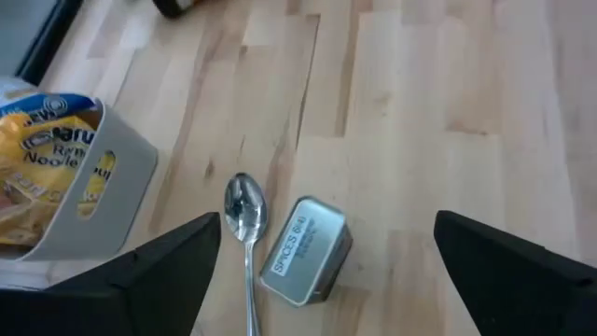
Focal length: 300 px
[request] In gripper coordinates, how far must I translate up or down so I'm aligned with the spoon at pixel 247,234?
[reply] down 8.2 centimeters
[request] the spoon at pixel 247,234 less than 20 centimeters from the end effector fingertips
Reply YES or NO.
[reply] YES
